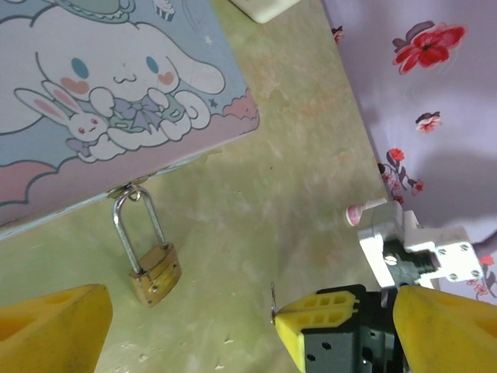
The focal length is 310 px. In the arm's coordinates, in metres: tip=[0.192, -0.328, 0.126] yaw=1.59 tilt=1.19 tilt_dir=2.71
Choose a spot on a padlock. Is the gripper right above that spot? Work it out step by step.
Padlock: at (156, 273)
Where the gripper would land: (99, 303)
Offset right in the image: about 0.019 m
Offset up in the image: about 0.017 m
Image right, in the arm's axes = (cos(yaw), sin(yaw)) = (cos(1.59), sin(1.59)) = (-0.019, 1.000)
Image up, in the arm's axes = (-sin(yaw), cos(yaw)) = (-1.000, -0.019)
Move = offset right * image right + offset up * image up = 0.019 * (-0.019, 1.000) + 0.017 * (-1.000, -0.019) = (-0.017, 0.019) m
Goal = tip + move = (0.192, -0.328) + (-0.017, 0.019) = (0.175, -0.309) m
Distance to move = sqrt((-0.017)^2 + 0.019^2) = 0.025 m
Lined up (within 0.02 m)? 0.025 >= 0.02, so no
